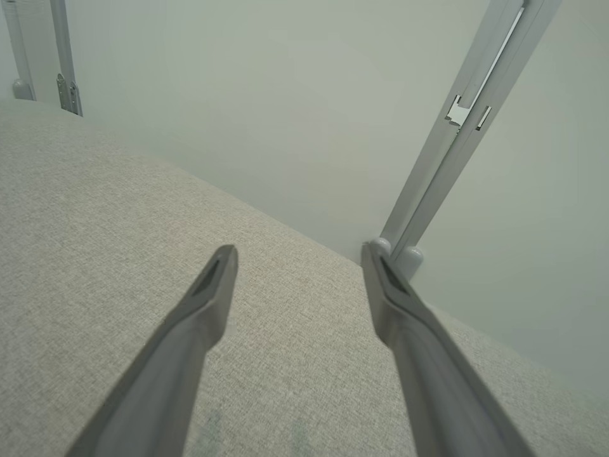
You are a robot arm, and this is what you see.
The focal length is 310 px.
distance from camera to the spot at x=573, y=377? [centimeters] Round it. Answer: 54 cm
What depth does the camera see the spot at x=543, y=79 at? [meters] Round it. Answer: 0.40 m
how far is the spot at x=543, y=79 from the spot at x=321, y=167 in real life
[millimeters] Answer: 334 mm
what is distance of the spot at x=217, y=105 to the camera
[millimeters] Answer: 632 mm
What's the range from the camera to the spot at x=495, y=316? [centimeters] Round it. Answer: 57 cm
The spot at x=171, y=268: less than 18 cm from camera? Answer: no
